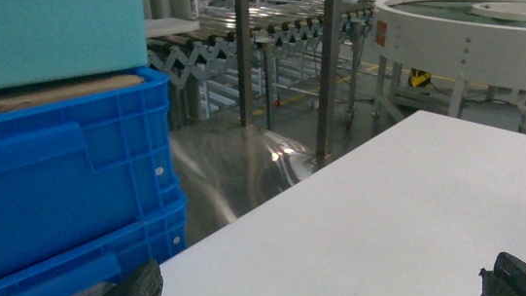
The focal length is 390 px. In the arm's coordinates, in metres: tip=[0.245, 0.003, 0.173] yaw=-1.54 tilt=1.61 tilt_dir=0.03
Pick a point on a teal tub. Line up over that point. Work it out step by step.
Teal tub: at (51, 24)
Where the gripper would land: below the picture
Error right in the picture ≈ -0.254 m
Error up in the picture ≈ 0.354 m
Picture right, in the arm's axes = (cos(yaw), sin(yaw)) = (cos(-1.54), sin(-1.54)) = (0.031, -1.000)
Picture up, in the arm's axes = (-sin(yaw), cos(yaw)) = (1.000, 0.031)
Move = error right × picture right + error up × picture up = -0.254 × (0.031, -1.000) + 0.354 × (1.000, 0.031) = (0.346, 0.265) m
Target = tip + move = (0.245, 0.003) + (0.346, 0.265) = (0.591, 0.268) m
Length of the move = √(0.346² + 0.265²) = 0.436 m
Lined up before moving (within 0.02 m)? 0.436 ≥ 0.02, so no
